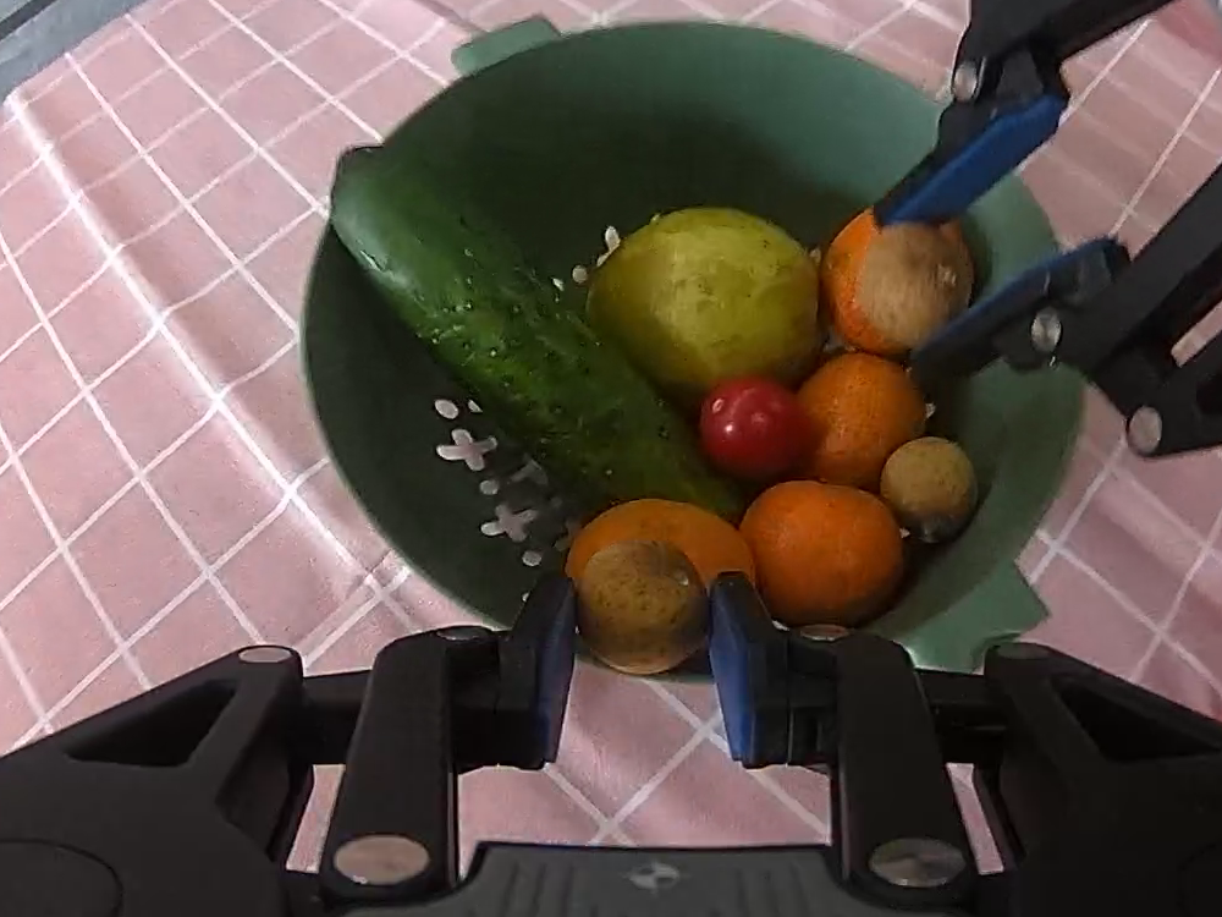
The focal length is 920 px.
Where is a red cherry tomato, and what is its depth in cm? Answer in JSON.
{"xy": [754, 423], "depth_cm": 23.3}
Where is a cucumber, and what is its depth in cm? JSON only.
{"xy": [462, 285], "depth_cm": 21.8}
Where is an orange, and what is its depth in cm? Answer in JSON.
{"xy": [829, 544], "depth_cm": 21.4}
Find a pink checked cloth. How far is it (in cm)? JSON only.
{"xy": [14, 467], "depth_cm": 27.4}
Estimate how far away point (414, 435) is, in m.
0.25
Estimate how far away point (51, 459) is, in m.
0.28
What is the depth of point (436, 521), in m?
0.22
